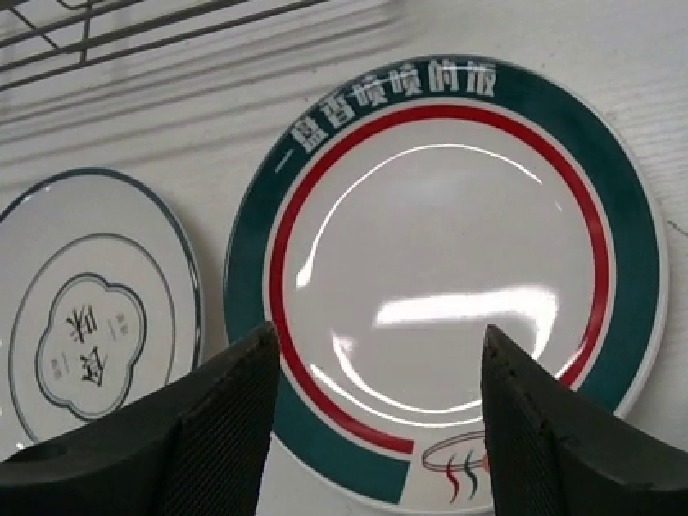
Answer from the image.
Compute the norm of the vector from the flat red-and-teal plate @ (448, 243) to point (192, 17). -> 218 millimetres
What depth would a depth sensor at the camera report for the flat red-and-teal plate @ (448, 243)? -> 292 millimetres
i need the depth for point (626, 120) -> 267 millimetres
Distance of the grey plate @ (61, 310) relative to point (102, 202)? -> 71 millimetres
